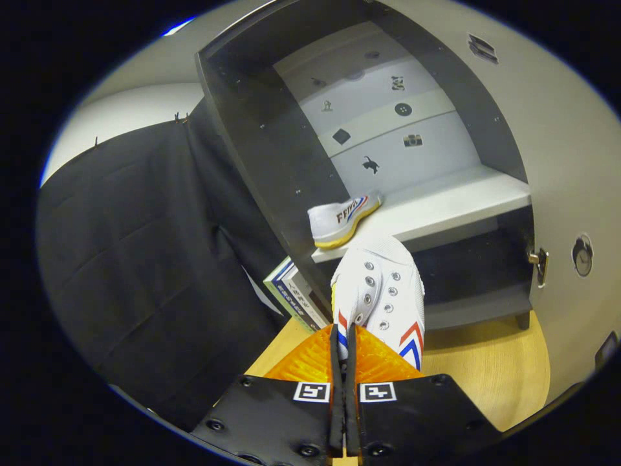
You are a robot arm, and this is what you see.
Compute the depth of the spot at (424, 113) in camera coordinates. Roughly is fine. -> Estimated at 344 mm.
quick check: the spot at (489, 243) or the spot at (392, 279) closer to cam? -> I'd say the spot at (392, 279).
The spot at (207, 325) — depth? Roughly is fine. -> It's roughly 734 mm from the lens.
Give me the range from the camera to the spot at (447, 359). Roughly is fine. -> Roughly 257 mm from the viewpoint.
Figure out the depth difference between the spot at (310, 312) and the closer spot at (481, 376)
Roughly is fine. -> About 281 mm further away.
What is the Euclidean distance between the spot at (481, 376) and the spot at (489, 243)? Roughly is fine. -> My estimate is 322 mm.
